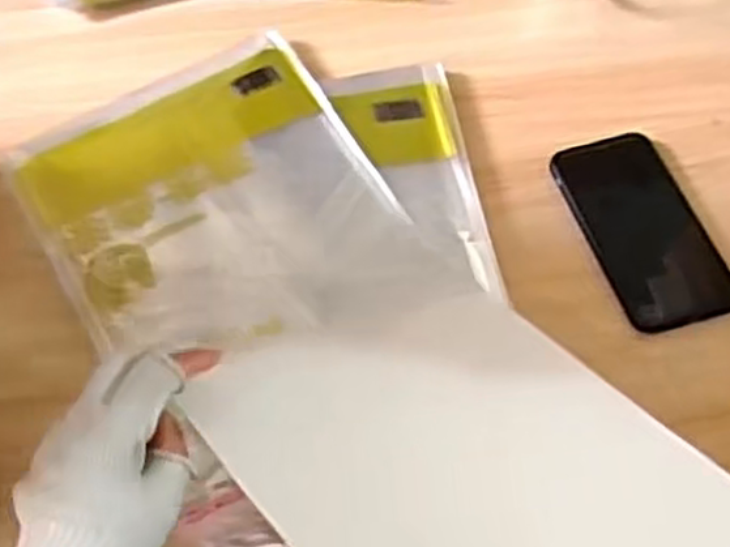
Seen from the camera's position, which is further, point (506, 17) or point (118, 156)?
point (506, 17)

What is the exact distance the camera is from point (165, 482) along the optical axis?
17.93 inches

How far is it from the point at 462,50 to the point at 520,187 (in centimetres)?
12.7

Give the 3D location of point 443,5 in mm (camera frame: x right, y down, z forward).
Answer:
(60, -211, 763)

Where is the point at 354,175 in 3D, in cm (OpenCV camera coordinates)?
(-0.8, -6.9, 67.2)

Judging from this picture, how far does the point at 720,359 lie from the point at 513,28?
0.982 ft

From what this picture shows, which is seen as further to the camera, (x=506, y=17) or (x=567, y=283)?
(x=506, y=17)

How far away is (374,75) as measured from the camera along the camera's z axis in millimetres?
726

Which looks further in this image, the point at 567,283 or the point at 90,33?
the point at 90,33

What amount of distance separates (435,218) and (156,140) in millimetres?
210

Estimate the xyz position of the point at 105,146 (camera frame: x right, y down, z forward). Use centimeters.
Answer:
(-18.9, -9.2, 68.2)

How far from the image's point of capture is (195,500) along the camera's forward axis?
546mm

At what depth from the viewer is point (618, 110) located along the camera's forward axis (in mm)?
718

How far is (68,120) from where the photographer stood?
699 mm

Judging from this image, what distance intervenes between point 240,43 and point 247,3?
0.041 m

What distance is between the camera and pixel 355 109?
2.319 feet

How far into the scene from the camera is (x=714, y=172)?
2.256ft

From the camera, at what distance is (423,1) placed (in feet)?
2.509

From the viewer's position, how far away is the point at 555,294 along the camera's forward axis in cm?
65.3

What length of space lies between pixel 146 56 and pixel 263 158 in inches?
5.40

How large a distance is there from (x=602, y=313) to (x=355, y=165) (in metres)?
0.196
